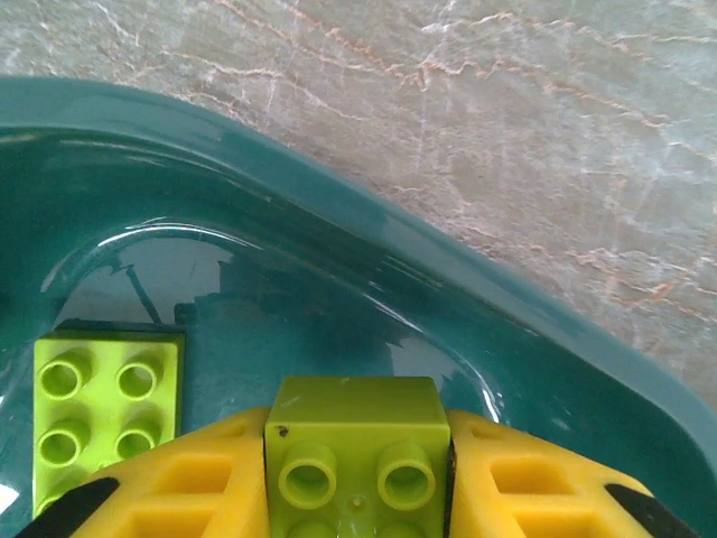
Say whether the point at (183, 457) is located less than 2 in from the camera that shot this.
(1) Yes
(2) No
2
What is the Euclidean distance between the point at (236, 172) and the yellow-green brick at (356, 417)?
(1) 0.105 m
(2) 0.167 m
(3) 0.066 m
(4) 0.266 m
3
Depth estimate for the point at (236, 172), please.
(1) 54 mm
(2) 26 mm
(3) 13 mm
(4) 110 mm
4
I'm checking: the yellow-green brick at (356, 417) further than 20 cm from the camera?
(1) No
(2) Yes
1
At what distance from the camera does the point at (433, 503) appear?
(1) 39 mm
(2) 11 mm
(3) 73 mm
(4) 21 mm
3
